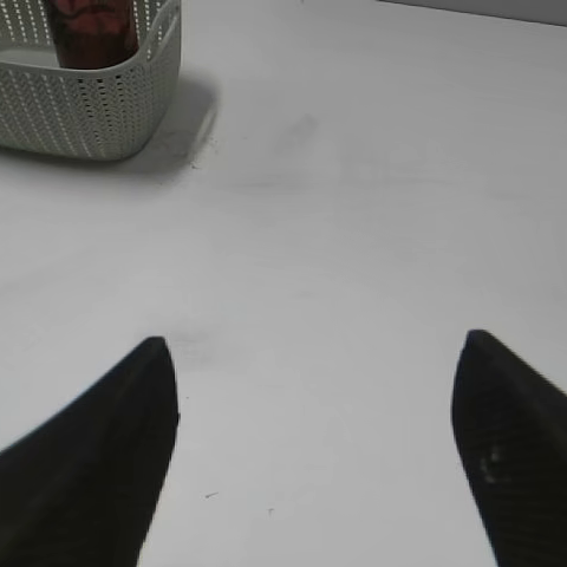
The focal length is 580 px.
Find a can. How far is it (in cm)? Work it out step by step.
Location: (91, 30)
Opposite edges: (52, 34), (136, 34)
Span in pixels = 136 − 52 = 84 px
Real span ≈ 5.4 cm
Distance = focal length × real span ÷ span in pixels = 580 × 5.4 ÷ 84 = 37.3 cm
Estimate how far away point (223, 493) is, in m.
0.296
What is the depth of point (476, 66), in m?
0.563
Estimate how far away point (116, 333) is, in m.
0.350
